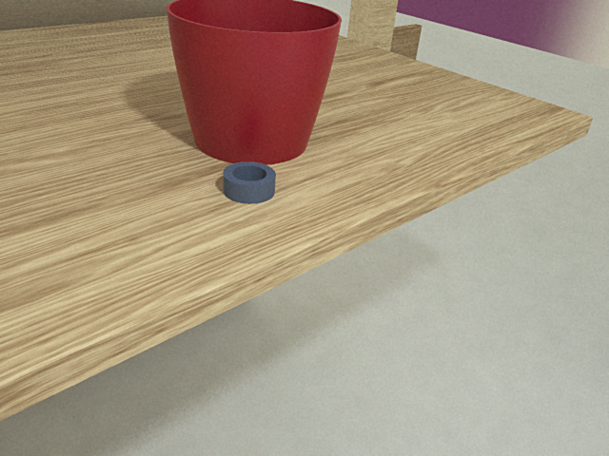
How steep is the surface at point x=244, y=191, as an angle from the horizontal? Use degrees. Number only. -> 90
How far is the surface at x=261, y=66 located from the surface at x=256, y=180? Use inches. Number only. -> 4.2
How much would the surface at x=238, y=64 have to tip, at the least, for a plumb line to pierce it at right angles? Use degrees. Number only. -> 83
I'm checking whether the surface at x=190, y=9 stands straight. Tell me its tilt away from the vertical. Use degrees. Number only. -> 4
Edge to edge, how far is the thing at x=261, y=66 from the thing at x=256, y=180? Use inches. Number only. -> 1.0
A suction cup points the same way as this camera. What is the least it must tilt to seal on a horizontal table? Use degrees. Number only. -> 58
